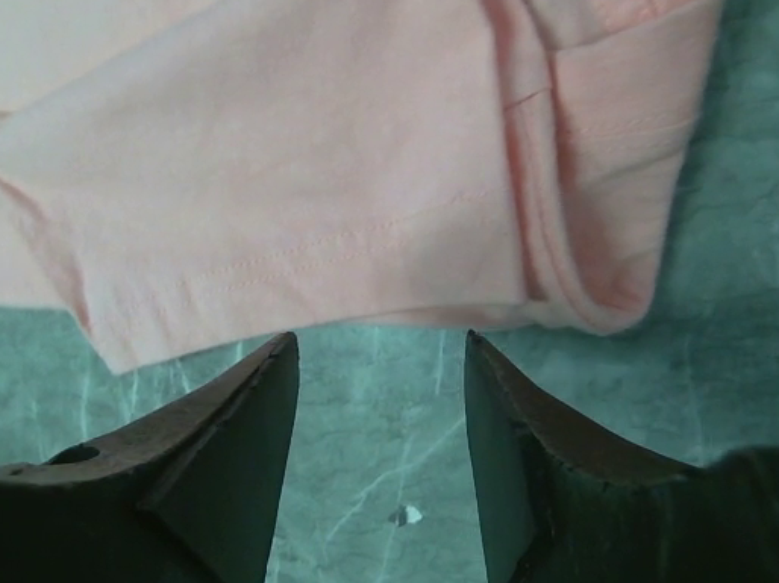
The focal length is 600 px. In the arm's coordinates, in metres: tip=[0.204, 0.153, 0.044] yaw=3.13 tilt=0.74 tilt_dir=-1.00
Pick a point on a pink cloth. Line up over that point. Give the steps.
Pink cloth: at (197, 132)
Where the gripper would land: (425, 317)
Gap right in the picture ~ -0.077 m
Gap up in the picture ~ 0.051 m
Picture right, in the arm's axes = (cos(yaw), sin(yaw)) = (cos(3.13), sin(3.13)) = (-1.000, 0.012)
Picture up, in the arm's axes = (-sin(yaw), cos(yaw)) = (-0.012, -1.000)
Move = gap right * picture right + gap up * picture up = -0.077 * (-1.000, 0.012) + 0.051 * (-0.012, -1.000) = (0.076, -0.052) m
Goal = tip + move = (0.204, 0.153) + (0.076, -0.052) = (0.280, 0.101) m
Distance to move = sqrt(0.076**2 + (-0.052)**2) = 0.092 m
Lined up to begin with (within 0.02 m)? 0.092 >= 0.02, so no
